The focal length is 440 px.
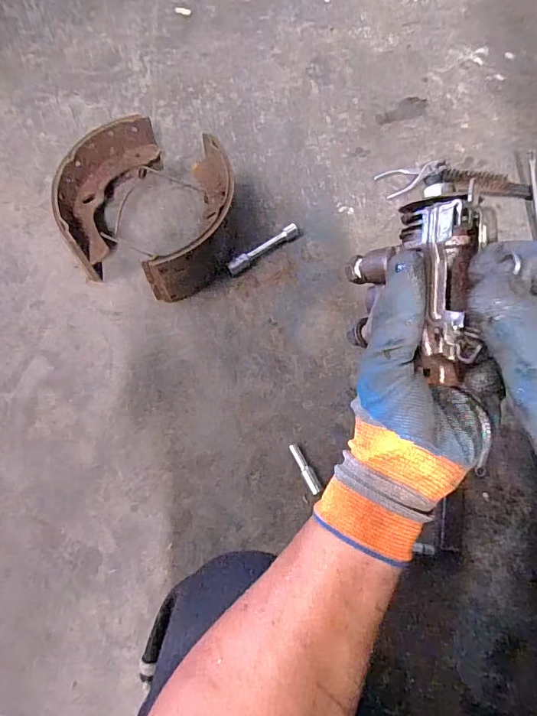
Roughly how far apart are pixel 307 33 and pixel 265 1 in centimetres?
14.2

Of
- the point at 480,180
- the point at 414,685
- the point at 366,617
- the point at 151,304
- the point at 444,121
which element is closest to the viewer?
the point at 366,617

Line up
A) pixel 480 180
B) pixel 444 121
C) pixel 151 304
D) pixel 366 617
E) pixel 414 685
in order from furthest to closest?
pixel 444 121, pixel 480 180, pixel 151 304, pixel 414 685, pixel 366 617

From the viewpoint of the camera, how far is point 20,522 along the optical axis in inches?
24.80

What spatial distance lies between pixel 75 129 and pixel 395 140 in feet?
2.114

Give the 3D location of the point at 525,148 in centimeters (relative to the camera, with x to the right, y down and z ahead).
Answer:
(52.2, -42.5, 88.7)

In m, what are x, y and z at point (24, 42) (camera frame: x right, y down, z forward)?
(-0.525, -0.678, 0.937)

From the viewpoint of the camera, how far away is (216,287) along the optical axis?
75.6cm

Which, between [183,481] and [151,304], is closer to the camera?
[183,481]

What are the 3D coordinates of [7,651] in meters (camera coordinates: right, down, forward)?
(-0.351, 0.394, 0.585)

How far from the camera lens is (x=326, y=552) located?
0.242m

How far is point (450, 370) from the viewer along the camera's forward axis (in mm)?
252

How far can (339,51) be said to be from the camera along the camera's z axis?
976mm

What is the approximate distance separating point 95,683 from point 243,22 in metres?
1.286

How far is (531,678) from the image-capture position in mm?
579

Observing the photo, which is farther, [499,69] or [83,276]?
[499,69]

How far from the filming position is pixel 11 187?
2.671 feet

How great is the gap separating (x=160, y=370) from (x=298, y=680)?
53.9 cm

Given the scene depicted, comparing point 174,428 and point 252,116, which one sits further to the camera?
point 252,116

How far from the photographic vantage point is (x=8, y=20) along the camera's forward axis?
95.8 cm

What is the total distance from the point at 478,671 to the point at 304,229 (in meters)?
0.738

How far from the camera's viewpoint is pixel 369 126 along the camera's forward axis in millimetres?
897

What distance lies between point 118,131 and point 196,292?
0.986 feet
